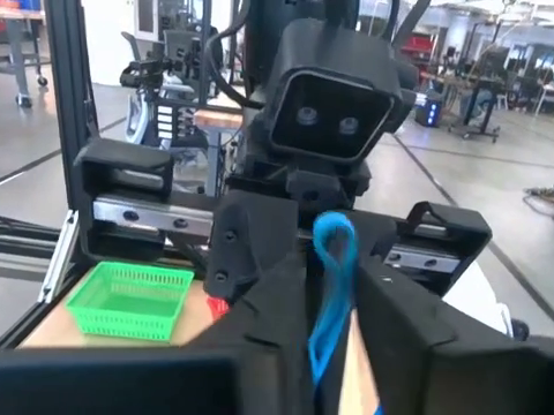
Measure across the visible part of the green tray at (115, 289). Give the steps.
Real size: about 15.4 cm
Edge pixels: (74, 294), (182, 306)
Size in pixels = sqrt((182 - 74)^2 + (306 - 294)^2) = 109 px
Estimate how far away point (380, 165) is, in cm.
428.0
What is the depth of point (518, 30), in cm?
511.7
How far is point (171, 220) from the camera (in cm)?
15.8
